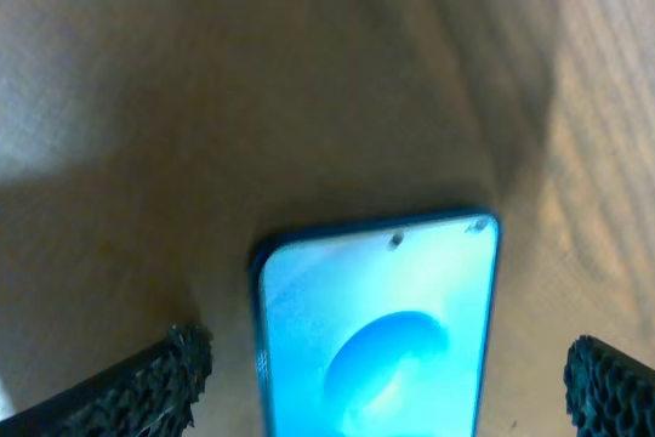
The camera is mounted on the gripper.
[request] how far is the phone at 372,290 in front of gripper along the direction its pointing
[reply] 15 millimeters.
